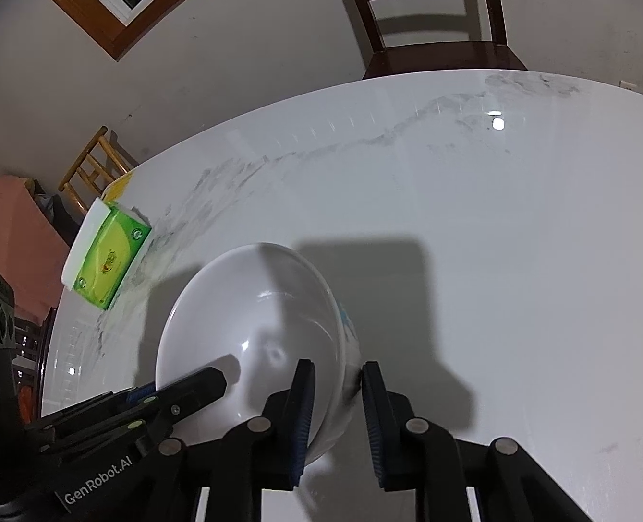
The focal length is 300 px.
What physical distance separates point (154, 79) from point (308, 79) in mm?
589

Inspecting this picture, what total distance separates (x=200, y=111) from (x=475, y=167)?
1113mm

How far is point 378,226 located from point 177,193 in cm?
29.0

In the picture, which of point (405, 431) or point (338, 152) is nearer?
point (405, 431)

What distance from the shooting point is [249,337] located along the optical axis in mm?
174

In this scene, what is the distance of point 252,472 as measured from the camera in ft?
0.19

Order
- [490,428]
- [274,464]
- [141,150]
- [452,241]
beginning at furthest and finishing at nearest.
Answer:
1. [141,150]
2. [452,241]
3. [490,428]
4. [274,464]

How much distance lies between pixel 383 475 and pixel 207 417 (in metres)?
0.12

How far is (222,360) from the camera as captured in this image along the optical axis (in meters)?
0.17

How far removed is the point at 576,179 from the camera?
15.0 centimetres

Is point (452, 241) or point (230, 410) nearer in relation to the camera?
point (230, 410)

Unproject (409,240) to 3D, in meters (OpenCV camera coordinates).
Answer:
(0.057, -0.014, 0.187)

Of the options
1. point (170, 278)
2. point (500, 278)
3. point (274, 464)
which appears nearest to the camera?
point (274, 464)

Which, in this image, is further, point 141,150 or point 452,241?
point 141,150

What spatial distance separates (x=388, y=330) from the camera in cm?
16.7

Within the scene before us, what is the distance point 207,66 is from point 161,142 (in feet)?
1.61

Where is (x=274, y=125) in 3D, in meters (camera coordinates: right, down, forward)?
(-0.057, -0.163, 0.326)

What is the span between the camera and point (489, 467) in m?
0.05

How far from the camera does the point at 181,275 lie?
276mm

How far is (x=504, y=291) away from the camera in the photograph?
0.480 ft

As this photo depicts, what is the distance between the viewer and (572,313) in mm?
122

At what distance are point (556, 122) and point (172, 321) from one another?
0.33 meters

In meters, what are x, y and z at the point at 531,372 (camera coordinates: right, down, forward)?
(0.112, 0.057, 0.120)
